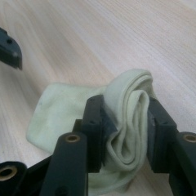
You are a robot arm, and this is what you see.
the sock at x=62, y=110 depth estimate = 11 cm
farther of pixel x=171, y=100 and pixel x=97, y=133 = pixel x=171, y=100
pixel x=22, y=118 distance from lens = 15 cm
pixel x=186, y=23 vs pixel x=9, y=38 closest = pixel x=9, y=38
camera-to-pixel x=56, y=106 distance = 12 cm
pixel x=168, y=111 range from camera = 11 cm
